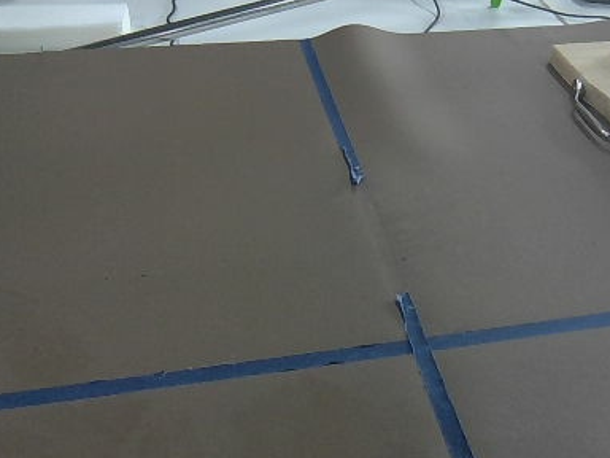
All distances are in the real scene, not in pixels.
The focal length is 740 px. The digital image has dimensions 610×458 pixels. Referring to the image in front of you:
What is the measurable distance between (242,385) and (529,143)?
0.306m

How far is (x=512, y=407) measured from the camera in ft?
1.161

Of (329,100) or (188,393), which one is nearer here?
(188,393)

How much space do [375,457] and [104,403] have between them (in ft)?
0.436

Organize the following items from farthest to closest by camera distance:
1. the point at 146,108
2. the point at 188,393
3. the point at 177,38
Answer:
1. the point at 177,38
2. the point at 146,108
3. the point at 188,393

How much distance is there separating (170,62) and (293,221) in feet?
0.837

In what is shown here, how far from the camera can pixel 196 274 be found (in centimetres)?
43.7

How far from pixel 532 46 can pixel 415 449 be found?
480mm

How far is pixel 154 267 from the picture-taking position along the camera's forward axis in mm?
442

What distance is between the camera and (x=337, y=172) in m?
0.523

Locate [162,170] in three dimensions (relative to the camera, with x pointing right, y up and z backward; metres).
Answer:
(-0.098, 0.040, -0.526)

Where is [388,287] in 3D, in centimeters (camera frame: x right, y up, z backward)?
(4.8, -3.4, -42.6)

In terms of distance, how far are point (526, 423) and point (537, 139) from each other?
0.907ft

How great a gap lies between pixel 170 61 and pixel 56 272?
28.3cm

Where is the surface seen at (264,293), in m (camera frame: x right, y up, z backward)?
(-0.023, -0.037, -0.423)

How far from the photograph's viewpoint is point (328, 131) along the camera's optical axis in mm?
567

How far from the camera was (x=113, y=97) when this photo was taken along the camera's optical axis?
61.0 cm

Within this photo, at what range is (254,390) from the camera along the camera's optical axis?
367 mm

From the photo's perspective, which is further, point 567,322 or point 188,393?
point 567,322

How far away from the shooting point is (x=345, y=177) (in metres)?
0.517

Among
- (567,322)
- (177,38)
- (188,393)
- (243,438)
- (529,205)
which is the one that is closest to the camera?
(243,438)

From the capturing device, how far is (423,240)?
45.9 centimetres

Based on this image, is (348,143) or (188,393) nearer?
(188,393)
